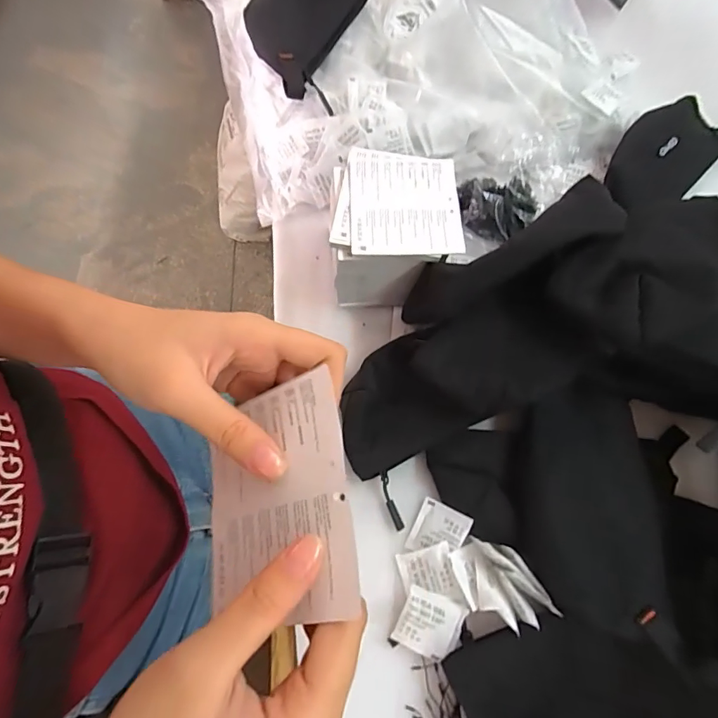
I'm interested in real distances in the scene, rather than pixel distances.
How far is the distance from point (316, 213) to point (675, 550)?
43.2cm

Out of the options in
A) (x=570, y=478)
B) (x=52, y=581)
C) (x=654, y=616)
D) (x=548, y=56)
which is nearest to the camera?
(x=52, y=581)

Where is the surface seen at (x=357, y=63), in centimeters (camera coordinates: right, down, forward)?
(-0.2, -31.5, 47.8)

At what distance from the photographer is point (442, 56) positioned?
0.487 m

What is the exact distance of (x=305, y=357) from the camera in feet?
0.690

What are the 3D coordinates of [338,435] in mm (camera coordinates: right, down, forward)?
(-9, 32, 189)

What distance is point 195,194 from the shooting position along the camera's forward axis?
1.408 meters

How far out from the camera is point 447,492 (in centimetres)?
36.2

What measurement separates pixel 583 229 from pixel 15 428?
1.282ft

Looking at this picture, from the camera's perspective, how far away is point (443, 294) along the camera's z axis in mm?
361

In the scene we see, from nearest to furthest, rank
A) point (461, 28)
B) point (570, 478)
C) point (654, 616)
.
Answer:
1. point (654, 616)
2. point (570, 478)
3. point (461, 28)

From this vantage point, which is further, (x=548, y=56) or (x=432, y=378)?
(x=548, y=56)

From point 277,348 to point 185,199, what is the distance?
138.9cm

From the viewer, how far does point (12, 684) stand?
9.39 inches

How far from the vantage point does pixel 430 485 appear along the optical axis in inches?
14.53

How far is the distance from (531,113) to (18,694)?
62.6cm

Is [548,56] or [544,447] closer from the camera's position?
[544,447]

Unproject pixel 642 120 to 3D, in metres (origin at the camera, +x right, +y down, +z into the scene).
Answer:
(0.314, -0.264, 0.498)

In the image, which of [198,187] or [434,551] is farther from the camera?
[198,187]

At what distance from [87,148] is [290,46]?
1388 millimetres

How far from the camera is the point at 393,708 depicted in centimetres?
31.7

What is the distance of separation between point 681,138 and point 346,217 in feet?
1.336

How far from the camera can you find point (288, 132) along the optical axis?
46.5 cm
